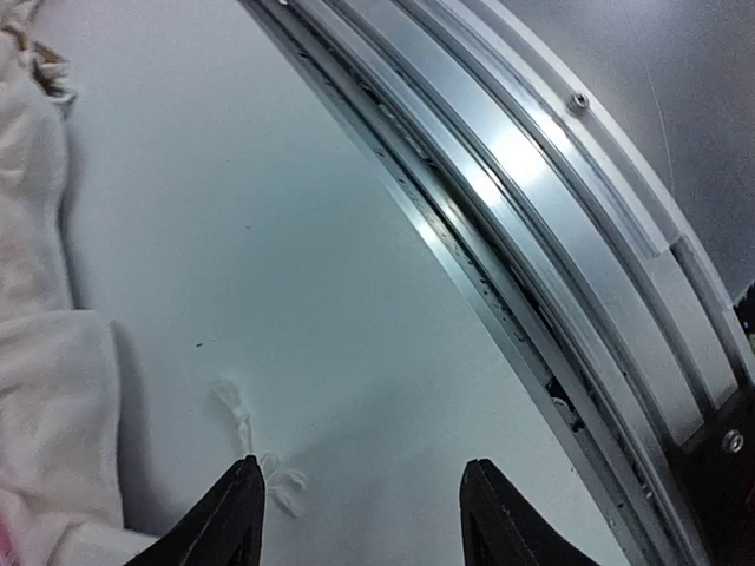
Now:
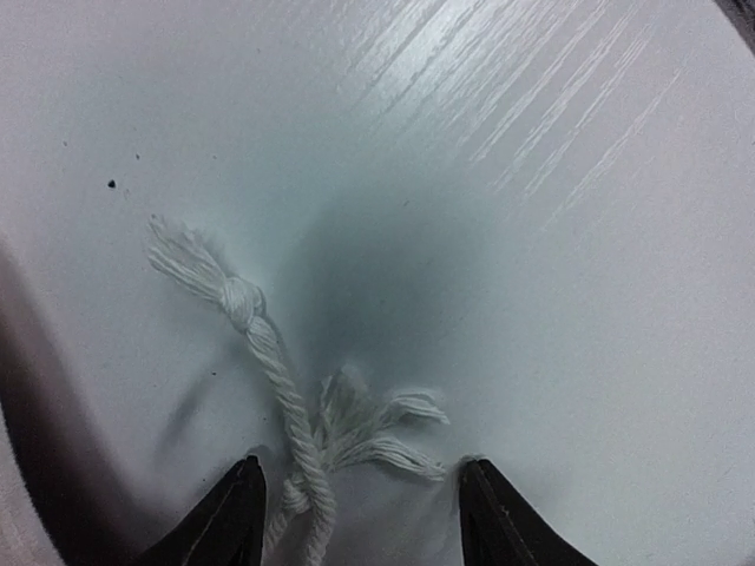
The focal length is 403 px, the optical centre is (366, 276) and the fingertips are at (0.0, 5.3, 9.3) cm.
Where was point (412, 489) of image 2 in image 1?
[285, 517]
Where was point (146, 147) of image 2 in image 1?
[220, 333]
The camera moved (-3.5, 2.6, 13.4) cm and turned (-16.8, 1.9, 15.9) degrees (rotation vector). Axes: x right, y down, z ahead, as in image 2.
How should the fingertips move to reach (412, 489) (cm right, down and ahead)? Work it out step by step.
In image 1: (285, 517)
Lens distortion: too large to triangulate
Estimated depth ≈ 9.9 cm
Right of the camera ≈ 1.3 cm
Down from the camera ≈ 5.9 cm
Offset = (right, down, depth) − fingertips = (1.3, 5.9, 9.9) − (0.0, 5.3, 9.3) = (1.3, 0.6, 0.6) cm
Would the fingertips close on that exact spot? yes
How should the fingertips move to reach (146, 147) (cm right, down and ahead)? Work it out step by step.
In image 1: (220, 333)
Lens distortion: too large to triangulate
Estimated depth ≈ 8.1 cm
Right of the camera ≈ -5.1 cm
Down from the camera ≈ -3.0 cm
Offset = (right, down, depth) − fingertips = (-5.1, -3.0, 8.1) − (0.0, 5.3, 9.3) = (-5.1, -8.3, -1.2) cm
Would the fingertips close on that exact spot? no
